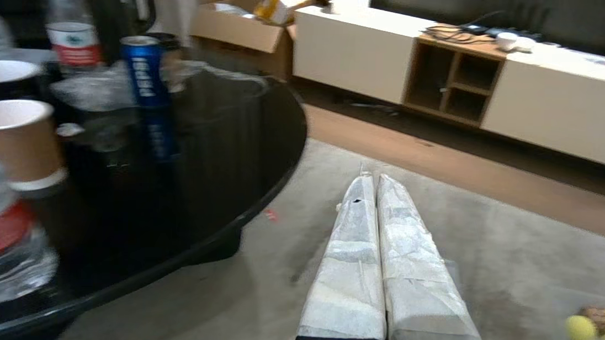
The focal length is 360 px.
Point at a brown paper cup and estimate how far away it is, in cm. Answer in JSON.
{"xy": [22, 145], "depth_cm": 42.1}
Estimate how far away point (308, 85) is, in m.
2.030
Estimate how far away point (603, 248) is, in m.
1.189
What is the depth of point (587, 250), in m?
1.169
